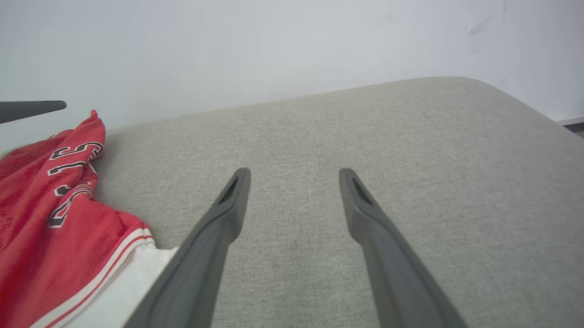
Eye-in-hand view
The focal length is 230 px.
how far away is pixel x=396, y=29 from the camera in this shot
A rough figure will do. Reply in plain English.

Pixel x=396, y=29 sits about 46 centimeters away.

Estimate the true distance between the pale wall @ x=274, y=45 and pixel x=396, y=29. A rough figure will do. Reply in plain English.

The distance is about 26 centimeters.

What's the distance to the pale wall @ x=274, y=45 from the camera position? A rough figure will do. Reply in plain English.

It's 48 centimeters away.

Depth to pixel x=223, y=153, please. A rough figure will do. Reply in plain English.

27 centimeters.

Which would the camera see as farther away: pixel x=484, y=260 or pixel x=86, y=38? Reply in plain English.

Pixel x=86, y=38, by depth.

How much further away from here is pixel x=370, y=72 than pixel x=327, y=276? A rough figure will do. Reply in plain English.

It's 37 centimeters deeper.

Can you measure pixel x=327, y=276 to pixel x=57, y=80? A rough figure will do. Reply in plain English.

Best guess: 73 centimeters.

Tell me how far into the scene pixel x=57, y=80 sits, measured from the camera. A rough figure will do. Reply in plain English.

Around 50 centimeters.

